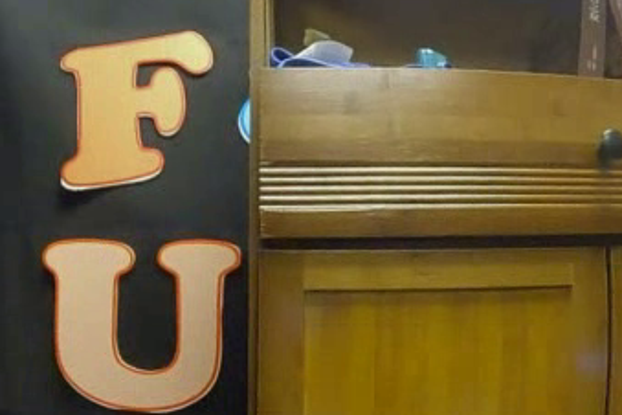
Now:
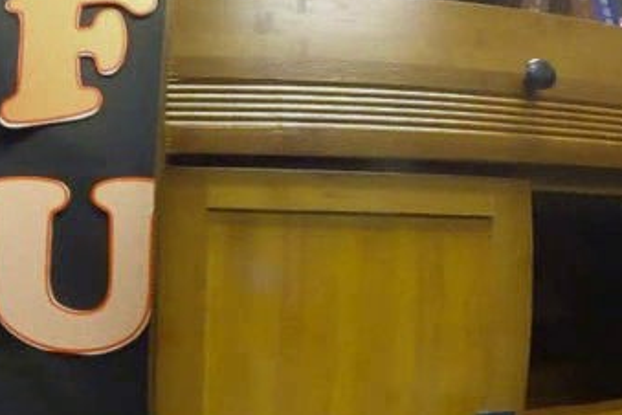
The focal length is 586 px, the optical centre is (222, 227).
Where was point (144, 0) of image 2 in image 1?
[200, 60]
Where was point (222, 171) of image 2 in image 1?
[319, 254]
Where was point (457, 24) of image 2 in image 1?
[532, 96]
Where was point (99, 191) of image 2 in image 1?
[165, 254]
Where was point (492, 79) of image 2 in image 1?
[568, 151]
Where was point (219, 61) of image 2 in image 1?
[309, 143]
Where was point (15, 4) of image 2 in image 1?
[71, 63]
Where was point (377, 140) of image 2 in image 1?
[464, 218]
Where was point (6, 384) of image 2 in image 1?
out of view
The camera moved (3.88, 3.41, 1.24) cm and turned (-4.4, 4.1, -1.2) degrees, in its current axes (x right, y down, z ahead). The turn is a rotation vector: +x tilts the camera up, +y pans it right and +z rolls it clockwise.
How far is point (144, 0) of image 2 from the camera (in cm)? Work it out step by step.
Same point in image 1: (200, 60)
Lens distortion: too large to triangulate
Depth ≈ 97.3 cm
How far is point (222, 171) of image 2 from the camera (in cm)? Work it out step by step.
Same point in image 1: (319, 254)
Lens distortion: too large to triangulate
Depth ≈ 40.7 cm
